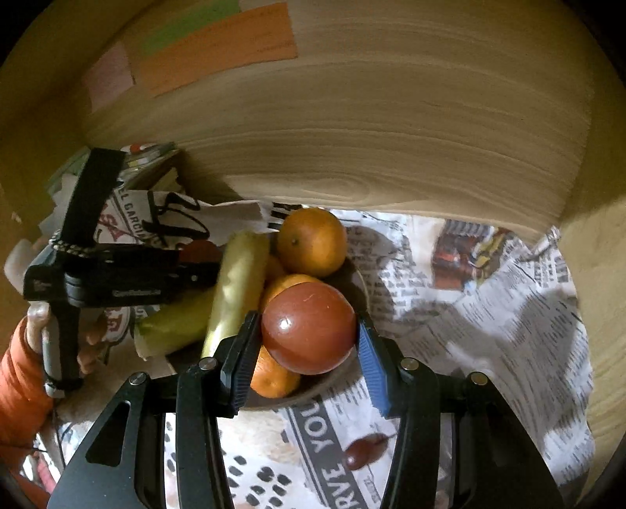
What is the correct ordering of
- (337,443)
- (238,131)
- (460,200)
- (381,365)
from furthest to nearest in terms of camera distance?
(238,131) → (460,200) → (337,443) → (381,365)

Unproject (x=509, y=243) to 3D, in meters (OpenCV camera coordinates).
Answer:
(0.249, -0.019, 0.219)

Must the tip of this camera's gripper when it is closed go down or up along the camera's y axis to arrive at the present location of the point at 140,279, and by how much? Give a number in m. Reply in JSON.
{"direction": "up", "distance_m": 0.024}

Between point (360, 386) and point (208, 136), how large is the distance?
0.314m

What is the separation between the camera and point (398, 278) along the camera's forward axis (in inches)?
9.33

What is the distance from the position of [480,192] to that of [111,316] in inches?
18.35

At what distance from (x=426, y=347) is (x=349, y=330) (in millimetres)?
117

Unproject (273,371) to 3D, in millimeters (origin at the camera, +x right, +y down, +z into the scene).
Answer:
(-21, 71, 140)

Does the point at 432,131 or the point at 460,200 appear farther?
the point at 460,200

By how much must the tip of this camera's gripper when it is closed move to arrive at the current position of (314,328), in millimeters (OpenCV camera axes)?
(2, -7, -28)

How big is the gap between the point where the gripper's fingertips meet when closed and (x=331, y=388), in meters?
0.076

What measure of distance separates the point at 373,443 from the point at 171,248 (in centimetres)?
31.1

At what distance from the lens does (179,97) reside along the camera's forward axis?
8.60 inches

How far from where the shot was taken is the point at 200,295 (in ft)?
0.603

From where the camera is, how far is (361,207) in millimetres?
272

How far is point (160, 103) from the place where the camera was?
0.748ft

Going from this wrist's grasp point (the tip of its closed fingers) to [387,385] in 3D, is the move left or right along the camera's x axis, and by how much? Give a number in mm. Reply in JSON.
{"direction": "right", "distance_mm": 25}

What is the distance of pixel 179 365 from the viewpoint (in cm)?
16.5

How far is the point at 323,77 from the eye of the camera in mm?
176

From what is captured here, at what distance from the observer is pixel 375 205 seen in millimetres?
265

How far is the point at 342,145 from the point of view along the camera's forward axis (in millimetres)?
225

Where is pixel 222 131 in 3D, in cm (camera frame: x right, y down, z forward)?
(-10.0, -15.2, 24.8)

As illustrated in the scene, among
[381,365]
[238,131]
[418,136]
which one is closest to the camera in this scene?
[381,365]

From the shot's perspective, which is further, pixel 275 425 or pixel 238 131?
pixel 238 131

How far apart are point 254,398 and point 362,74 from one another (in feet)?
0.909

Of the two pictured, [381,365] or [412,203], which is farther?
[412,203]

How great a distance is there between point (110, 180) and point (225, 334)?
0.128 metres
